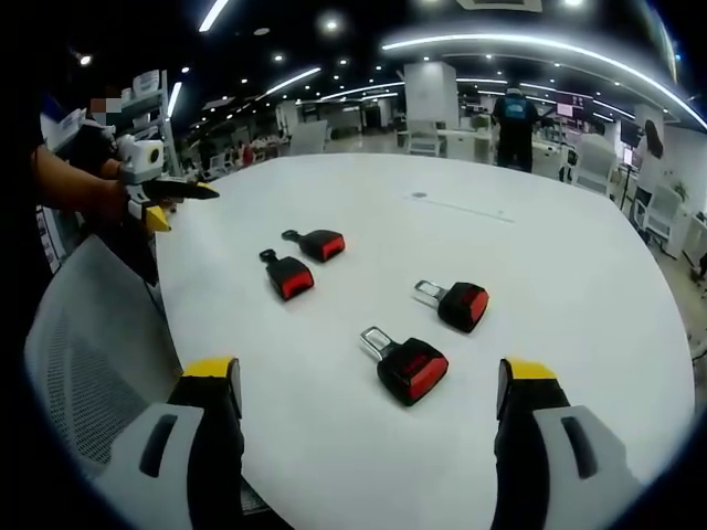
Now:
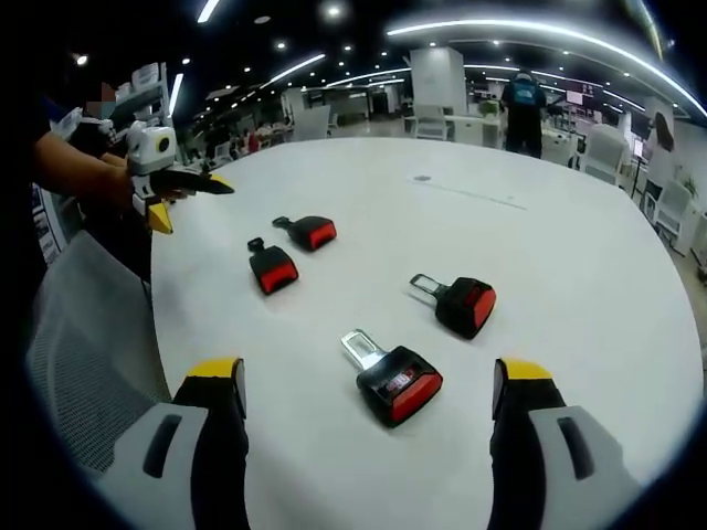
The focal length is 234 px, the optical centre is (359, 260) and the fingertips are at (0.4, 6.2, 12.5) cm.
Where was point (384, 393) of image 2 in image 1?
[402, 375]
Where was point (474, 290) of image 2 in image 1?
[470, 292]
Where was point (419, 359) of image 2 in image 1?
[428, 347]
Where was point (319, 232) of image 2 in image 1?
[330, 245]
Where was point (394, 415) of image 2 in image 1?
[412, 393]
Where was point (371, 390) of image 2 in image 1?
[391, 373]
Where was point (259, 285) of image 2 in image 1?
[278, 292]
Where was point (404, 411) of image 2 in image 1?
[420, 389]
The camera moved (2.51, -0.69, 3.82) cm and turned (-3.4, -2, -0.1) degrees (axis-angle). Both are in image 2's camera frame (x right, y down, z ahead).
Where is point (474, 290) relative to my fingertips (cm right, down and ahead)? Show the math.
Match in image 1: (470, 292)
Lens distortion: small
With the camera's turn undone = (470, 292) rotated by (3.4, 2, 0.1) degrees = (479, 279)
Disparity in y = 279 - 290 = -11 px
Pixels from centre = 279 - 260 = 19 px
Depth = (focal length · move down - pixels from centre · move ahead) / disparity = (234 · (-0.69) - 19 · 3.82) / (-11) = (-161.46 - 72.58) / (-11) = -234.04 / (-11) = 21.3 cm
Right of the camera ≈ 11.5 cm
Down from the camera ≈ 3.0 cm
Offset = (right, down, depth) - fingertips = (11.5, 3.0, 21.3) - (0.4, 6.2, 12.5) = (11.1, -3.2, 8.8) cm
Between the fingers? no
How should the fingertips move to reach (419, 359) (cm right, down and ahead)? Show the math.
Match in image 1: (428, 347)
Lens distortion: small
With the camera's turn undone = (428, 347) rotated by (3.4, 2, 0.1) degrees = (435, 332)
Disparity in y = 332 - 359 = -27 px
Pixels from centre = 332 - 260 = 72 px
Depth = (focal length · move down - pixels from centre · move ahead) / disparity = (234 · (-0.69) - 72 · 3.82) / (-27) = (-161.46 - 275.04) / (-27) = -436.5 / (-27) = 16.2 cm
Right of the camera ≈ 4.5 cm
Down from the camera ≈ 7.4 cm
Offset = (right, down, depth) - fingertips = (4.5, 7.4, 16.2) - (0.4, 6.2, 12.5) = (4.1, 1.2, 3.7) cm
Between the fingers? no
